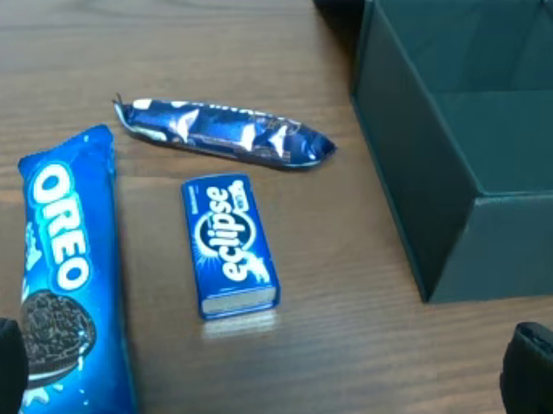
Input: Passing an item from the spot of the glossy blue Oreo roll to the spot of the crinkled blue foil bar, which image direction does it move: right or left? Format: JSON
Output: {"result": "right"}
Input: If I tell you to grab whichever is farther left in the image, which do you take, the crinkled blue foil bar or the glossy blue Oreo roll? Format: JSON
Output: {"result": "the glossy blue Oreo roll"}
